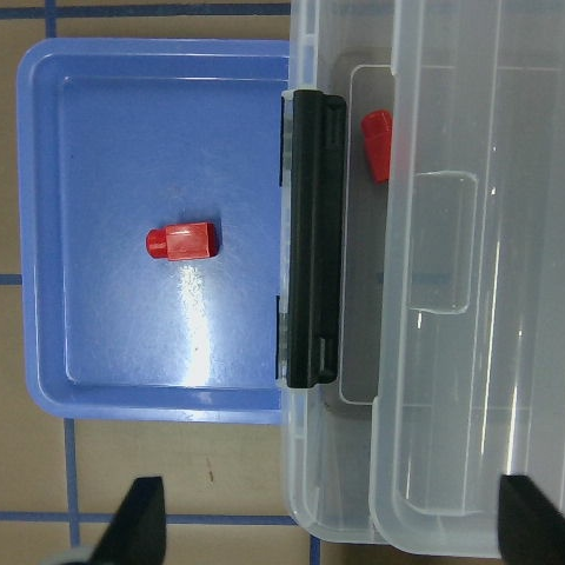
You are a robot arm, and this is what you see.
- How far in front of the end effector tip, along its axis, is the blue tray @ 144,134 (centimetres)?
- About 34.7 centimetres, forward only.
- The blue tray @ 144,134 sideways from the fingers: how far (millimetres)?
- For the blue tray @ 144,134: 146 millimetres to the left.
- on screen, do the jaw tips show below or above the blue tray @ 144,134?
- The jaw tips appear below the blue tray @ 144,134 in the picture.
